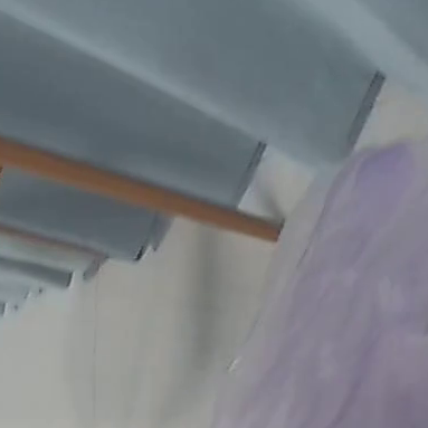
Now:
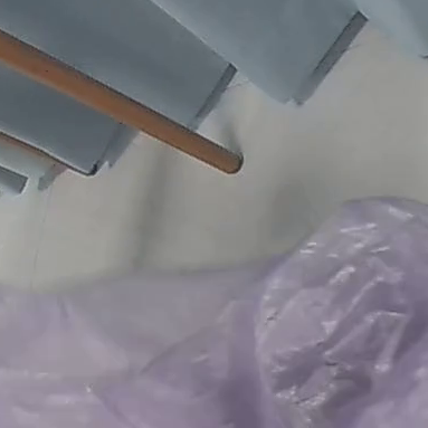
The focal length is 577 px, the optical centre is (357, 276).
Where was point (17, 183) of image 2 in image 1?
[61, 279]
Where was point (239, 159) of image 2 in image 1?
[280, 225]
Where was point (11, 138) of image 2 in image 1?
[53, 239]
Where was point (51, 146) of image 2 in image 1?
[94, 241]
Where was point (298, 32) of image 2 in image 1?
[329, 104]
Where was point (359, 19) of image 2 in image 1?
[379, 79]
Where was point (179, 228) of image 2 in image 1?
[235, 299]
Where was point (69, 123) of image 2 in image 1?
[110, 218]
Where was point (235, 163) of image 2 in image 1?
[276, 229]
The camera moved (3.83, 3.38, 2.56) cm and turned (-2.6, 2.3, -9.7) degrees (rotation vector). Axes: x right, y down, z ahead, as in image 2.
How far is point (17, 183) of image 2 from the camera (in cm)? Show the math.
Match in image 1: (61, 279)
Lens distortion: too large to triangulate
Depth ≈ 97.4 cm
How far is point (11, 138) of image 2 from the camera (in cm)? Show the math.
Match in image 1: (53, 239)
Lens distortion: too large to triangulate
Depth ≈ 76.0 cm
